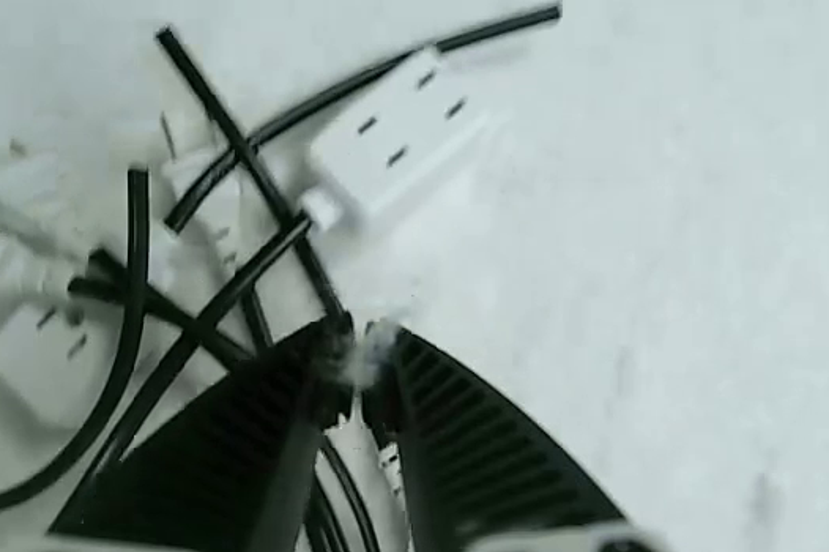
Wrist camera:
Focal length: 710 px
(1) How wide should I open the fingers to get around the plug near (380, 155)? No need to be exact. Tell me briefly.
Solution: The plug near (380, 155) is roughly 3 cm across.
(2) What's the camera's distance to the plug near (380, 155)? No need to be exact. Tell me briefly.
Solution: The estimated depth of the plug near (380, 155) from the camera is 19 cm.
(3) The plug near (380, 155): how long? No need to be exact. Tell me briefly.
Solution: The longest side of the plug near (380, 155) is approximately 6 cm.
